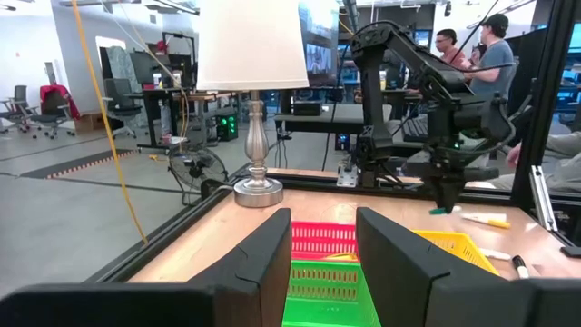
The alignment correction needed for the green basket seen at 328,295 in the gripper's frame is 38mm to the right and 254mm down.
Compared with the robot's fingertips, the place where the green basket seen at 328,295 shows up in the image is lower.
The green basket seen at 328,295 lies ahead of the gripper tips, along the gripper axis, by 227mm.
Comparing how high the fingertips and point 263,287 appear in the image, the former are higher.
